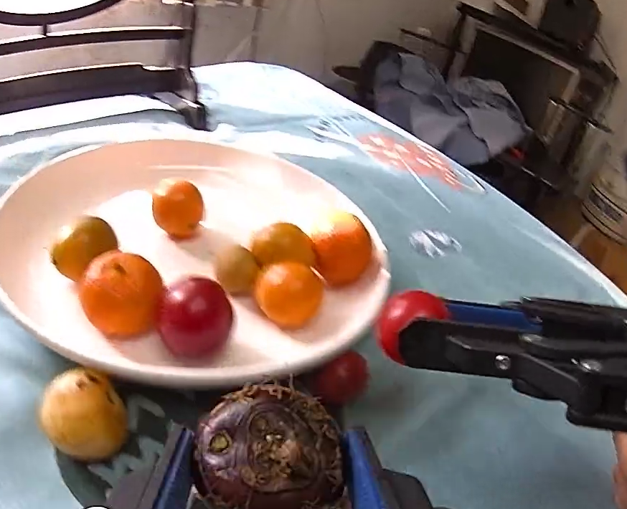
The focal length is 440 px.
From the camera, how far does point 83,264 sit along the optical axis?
21.8 centimetres

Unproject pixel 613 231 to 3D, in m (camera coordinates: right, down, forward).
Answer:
(0.961, -0.112, 1.176)

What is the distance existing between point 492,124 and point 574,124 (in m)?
0.338

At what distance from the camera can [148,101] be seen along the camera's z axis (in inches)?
20.95

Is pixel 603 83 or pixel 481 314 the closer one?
pixel 481 314

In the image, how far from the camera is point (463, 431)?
225 mm

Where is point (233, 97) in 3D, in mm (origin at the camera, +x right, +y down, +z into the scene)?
(-108, -228, 597)

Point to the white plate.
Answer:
[31,307]

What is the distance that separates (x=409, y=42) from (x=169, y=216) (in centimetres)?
147.8

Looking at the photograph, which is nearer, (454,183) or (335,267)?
(335,267)

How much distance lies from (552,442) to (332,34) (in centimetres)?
139.8

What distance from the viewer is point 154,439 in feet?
0.585

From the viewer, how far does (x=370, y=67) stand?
125.5cm

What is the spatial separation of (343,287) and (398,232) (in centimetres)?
10.9

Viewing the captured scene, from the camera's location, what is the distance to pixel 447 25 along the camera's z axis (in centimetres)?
154.5

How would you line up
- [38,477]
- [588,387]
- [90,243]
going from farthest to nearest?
[90,243] → [38,477] → [588,387]

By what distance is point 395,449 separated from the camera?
20.6 cm

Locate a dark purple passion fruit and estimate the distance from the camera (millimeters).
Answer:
(267, 464), 96 millimeters

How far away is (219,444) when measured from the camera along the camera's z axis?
0.100 metres
